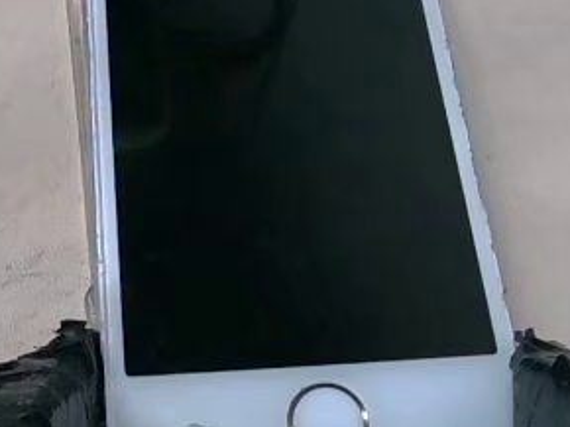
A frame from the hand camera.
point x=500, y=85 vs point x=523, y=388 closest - point x=523, y=388
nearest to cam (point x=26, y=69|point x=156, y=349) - point x=156, y=349
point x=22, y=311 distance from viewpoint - 11.1 centimetres
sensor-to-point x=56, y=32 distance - 12.9 centimetres
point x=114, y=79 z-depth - 11.8 centimetres
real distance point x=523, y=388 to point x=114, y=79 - 7.2 centimetres
